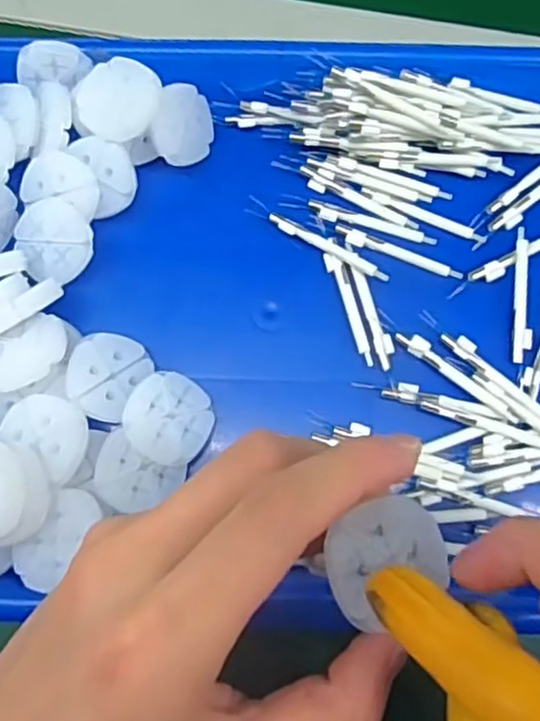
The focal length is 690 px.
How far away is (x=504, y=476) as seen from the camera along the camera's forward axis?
0.938 feet

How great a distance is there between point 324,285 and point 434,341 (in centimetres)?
5.3

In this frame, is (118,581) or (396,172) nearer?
(118,581)

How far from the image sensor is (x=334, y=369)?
29.8 centimetres

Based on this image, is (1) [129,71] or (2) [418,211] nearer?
(1) [129,71]

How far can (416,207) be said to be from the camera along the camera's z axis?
0.311 metres

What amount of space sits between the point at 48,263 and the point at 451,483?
19.2 cm

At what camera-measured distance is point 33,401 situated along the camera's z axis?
0.270 m

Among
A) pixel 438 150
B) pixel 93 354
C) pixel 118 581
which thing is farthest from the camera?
pixel 438 150

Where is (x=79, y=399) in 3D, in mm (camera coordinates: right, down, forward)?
(-75, 15, 271)

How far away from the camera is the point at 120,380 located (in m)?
0.282

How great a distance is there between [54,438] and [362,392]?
0.415 ft

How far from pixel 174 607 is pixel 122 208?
0.624ft

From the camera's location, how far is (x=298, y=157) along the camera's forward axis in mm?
314

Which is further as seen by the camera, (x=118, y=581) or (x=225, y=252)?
(x=225, y=252)

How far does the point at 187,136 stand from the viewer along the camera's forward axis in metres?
0.301

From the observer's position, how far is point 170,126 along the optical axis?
294mm

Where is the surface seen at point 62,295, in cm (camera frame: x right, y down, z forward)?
(-8.8, -2.8, 28.9)

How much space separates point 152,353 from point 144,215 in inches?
2.53

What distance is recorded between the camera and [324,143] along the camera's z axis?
308 mm

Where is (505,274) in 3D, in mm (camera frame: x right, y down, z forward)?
(105, -39, 304)

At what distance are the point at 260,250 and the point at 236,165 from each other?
4.4 centimetres

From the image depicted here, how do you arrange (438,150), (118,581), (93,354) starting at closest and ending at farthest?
(118,581) → (93,354) → (438,150)
